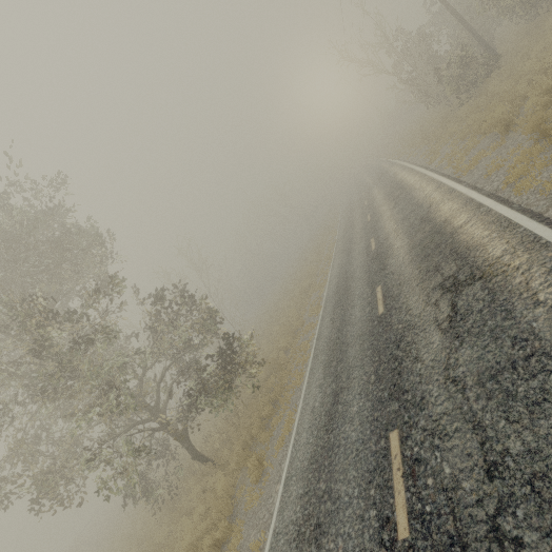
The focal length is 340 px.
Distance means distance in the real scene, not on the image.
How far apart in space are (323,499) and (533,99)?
11.8 m

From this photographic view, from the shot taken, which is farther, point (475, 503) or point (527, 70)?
point (527, 70)

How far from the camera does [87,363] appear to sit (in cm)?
878

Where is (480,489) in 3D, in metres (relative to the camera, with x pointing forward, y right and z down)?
(3.64, 2.22, 2.31)

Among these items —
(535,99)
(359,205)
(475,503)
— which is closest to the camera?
(475,503)

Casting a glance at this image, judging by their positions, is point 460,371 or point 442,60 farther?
point 442,60

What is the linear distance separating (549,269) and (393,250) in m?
6.93

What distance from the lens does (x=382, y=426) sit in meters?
5.79

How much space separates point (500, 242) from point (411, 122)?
33.1m

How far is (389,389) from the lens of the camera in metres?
6.38

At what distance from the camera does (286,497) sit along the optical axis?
282 inches

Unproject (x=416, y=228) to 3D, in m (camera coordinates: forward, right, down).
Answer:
(11.54, 4.77, -1.62)

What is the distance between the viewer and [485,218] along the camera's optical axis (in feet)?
26.1

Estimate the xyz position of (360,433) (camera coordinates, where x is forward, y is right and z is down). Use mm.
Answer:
(6216, 1575, 2921)

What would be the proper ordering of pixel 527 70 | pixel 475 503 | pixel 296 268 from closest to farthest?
pixel 475 503
pixel 527 70
pixel 296 268

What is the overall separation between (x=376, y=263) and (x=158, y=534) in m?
14.4

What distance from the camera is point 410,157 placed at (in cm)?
2389

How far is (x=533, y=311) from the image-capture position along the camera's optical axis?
15.7 ft

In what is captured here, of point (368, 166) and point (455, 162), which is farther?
point (368, 166)

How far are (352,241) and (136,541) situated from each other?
1906cm

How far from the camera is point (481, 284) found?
245 inches

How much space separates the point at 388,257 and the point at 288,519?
8.52 m
